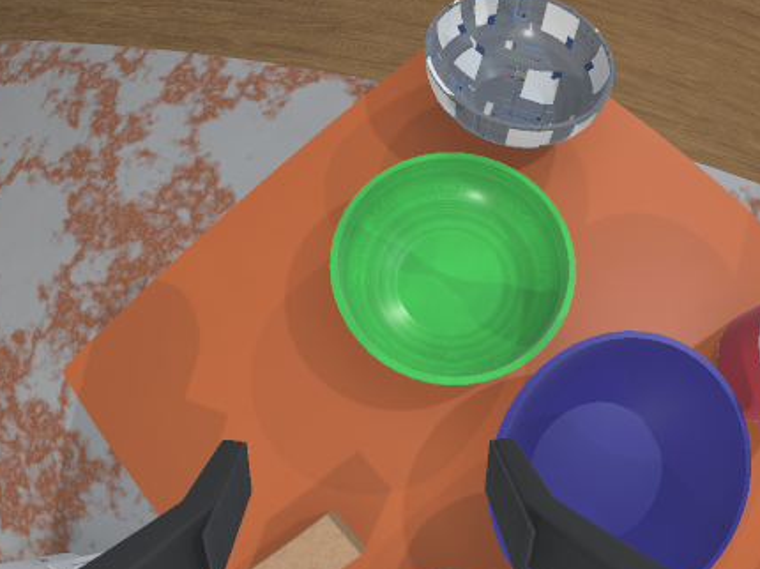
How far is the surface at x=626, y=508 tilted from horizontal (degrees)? 0
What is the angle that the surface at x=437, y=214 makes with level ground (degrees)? 30
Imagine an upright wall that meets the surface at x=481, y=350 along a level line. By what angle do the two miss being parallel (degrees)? 56
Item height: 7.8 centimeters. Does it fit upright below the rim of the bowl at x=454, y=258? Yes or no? No
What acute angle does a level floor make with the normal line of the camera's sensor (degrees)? 71
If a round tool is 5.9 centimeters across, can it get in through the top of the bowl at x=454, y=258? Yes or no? Yes
